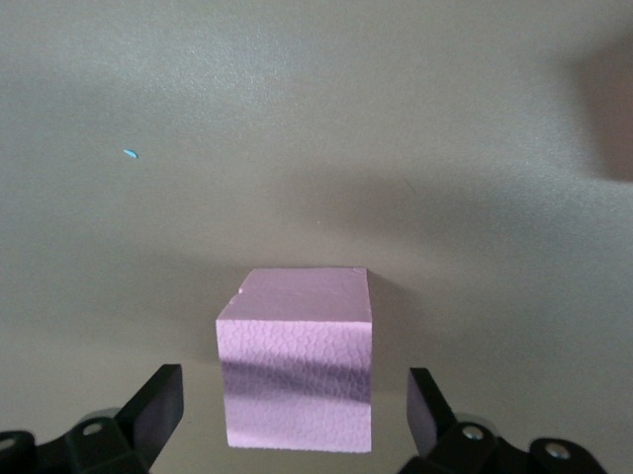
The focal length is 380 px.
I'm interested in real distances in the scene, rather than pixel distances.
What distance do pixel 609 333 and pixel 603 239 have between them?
0.172 ft

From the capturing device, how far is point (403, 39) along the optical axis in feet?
0.56

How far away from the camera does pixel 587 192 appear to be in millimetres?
183

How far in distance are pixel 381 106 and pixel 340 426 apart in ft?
0.47

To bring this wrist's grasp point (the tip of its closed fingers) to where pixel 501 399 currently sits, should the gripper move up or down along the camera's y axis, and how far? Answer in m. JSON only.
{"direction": "down", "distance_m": 0.027}

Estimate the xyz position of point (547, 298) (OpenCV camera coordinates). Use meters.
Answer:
(0.119, 0.030, 0.198)

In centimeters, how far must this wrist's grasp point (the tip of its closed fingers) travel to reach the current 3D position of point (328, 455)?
9.9

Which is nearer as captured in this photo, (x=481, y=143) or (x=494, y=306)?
(x=481, y=143)

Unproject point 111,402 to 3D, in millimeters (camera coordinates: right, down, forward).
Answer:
(-128, 99, 233)

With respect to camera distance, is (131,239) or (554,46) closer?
(554,46)

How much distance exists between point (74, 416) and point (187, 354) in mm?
90

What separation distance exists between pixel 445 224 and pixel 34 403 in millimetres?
268

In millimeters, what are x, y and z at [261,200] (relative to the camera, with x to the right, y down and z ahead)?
(-29, -20, 195)

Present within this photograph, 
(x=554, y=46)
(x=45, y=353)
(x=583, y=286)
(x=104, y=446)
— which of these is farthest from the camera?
(x=45, y=353)

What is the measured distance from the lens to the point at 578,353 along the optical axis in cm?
20.5

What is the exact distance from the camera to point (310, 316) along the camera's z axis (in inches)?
5.86

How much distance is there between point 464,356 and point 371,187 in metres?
0.11

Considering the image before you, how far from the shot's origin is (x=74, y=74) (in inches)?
7.28

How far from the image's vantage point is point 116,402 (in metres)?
0.23

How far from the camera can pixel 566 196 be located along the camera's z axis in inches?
7.25

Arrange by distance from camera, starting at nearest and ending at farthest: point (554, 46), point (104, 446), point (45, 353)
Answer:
point (104, 446), point (554, 46), point (45, 353)

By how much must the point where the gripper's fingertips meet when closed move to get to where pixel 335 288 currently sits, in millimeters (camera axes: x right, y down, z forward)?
(18, -41, 11)

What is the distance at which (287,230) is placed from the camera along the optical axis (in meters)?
0.20

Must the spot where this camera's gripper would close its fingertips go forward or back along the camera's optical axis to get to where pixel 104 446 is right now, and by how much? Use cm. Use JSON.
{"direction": "back", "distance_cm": 6.8}

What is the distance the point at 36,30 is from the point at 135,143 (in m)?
0.07

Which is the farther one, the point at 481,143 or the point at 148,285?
the point at 148,285

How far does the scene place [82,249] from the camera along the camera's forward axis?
208mm
